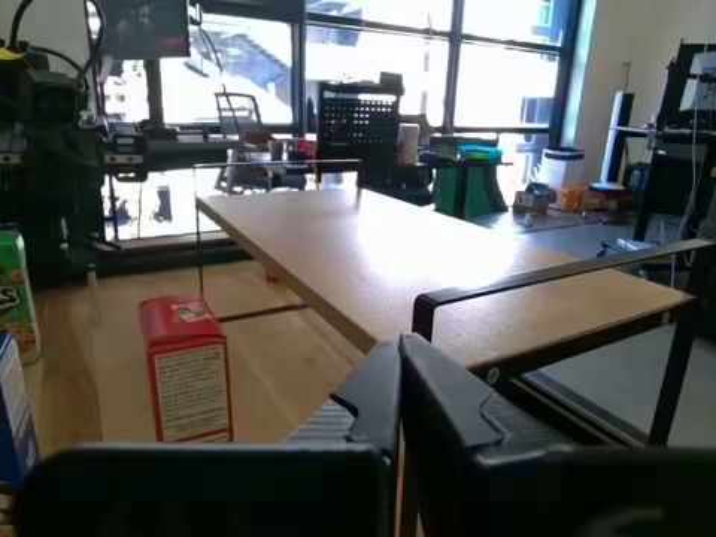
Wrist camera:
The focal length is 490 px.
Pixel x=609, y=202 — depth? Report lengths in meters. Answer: 4.612 m
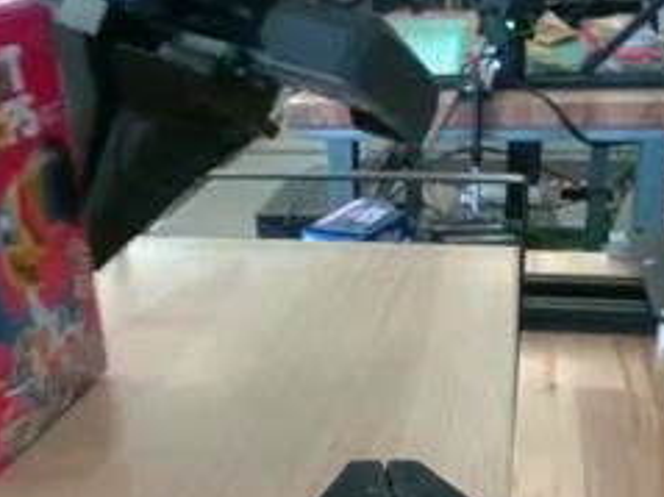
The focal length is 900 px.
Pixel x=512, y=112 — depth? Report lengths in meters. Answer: 1.721 m
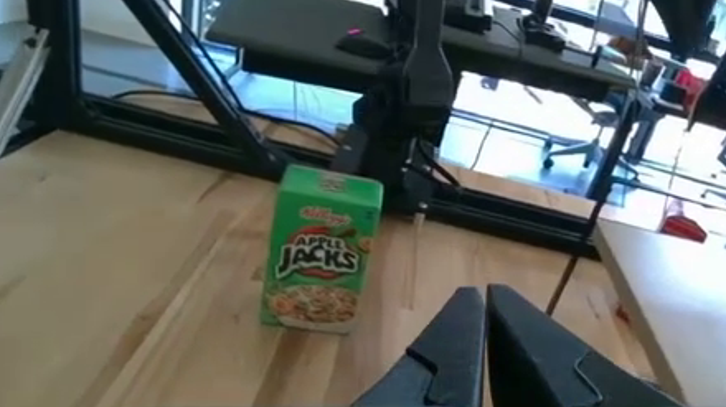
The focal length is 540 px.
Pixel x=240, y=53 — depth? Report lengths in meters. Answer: 0.931 m
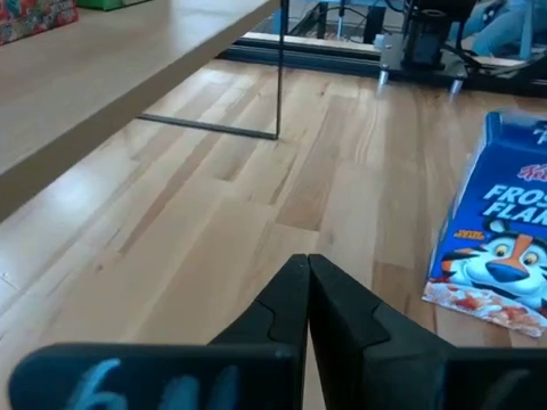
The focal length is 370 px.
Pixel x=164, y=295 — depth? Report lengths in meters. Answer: 0.248 m
